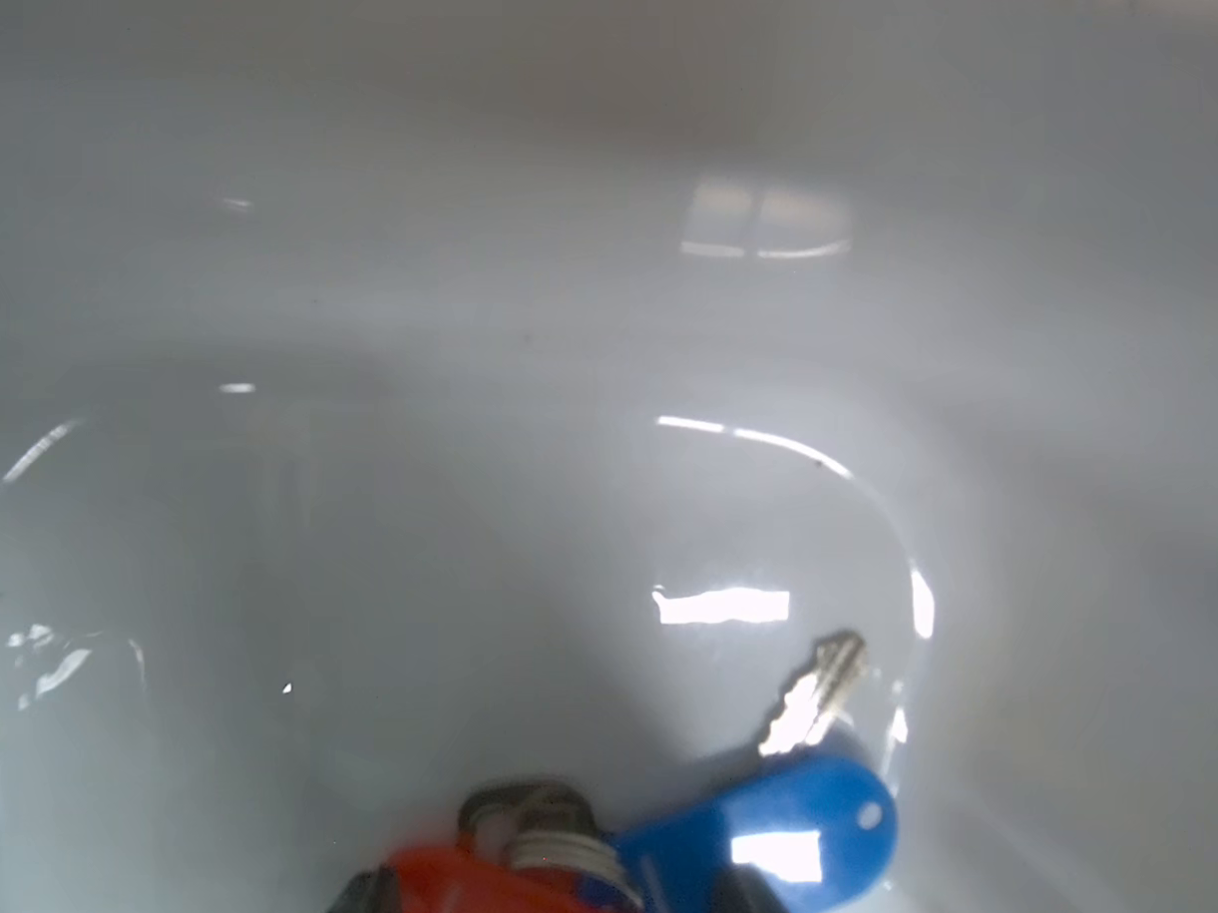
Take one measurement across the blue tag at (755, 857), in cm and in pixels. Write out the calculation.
True size ≈ 4.0 cm
Edges: (644, 904), (893, 801)
Apparent size = √((893 − 644)² + (904 − 801)²) = 269 px
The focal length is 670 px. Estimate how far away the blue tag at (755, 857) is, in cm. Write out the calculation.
Depth = focal length × true size / apparent size = 670 × 4.0 / 269 = 10.0 cm
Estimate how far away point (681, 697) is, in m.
0.10
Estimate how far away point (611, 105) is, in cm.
7.4
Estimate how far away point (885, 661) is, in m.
0.10
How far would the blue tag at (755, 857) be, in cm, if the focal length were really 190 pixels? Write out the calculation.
Depth = focal length × true size / apparent size = 190 × 4.0 / 269 = 2.8 cm
